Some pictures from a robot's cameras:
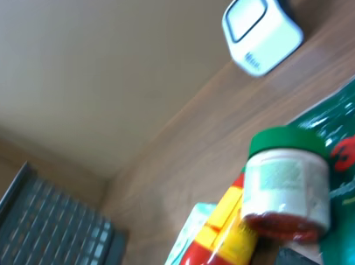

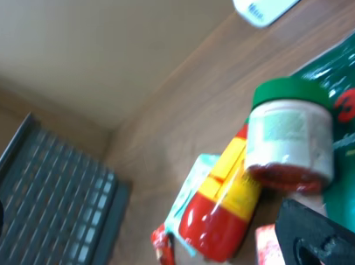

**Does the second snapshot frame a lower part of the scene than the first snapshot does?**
Yes.

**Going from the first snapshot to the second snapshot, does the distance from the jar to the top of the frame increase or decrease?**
Decrease.

